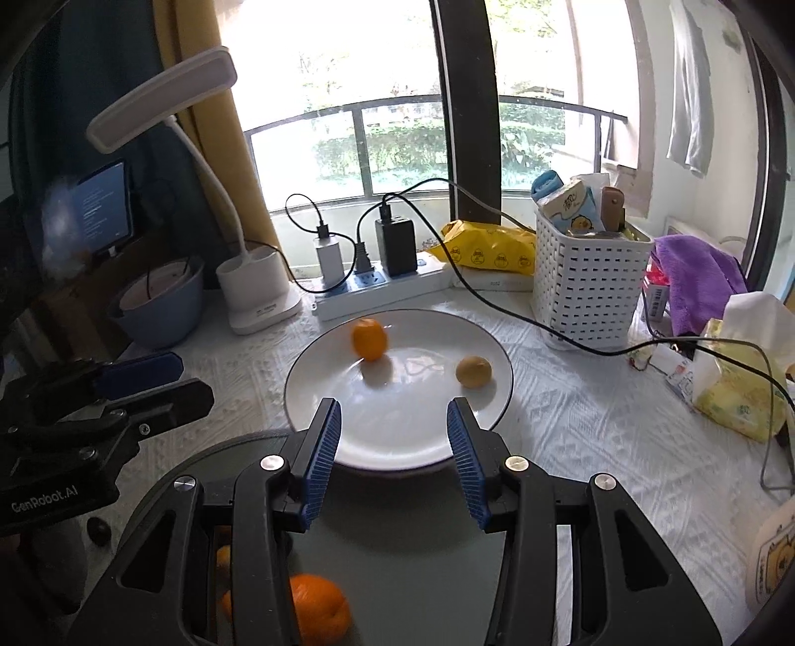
The range from the camera to the white plate is 20.6cm.
The width of the small tan fruit is 2.9cm.
The estimated distance from the grey round tray at (398,557) to the small tan fruit at (473,370) is 14.5cm.
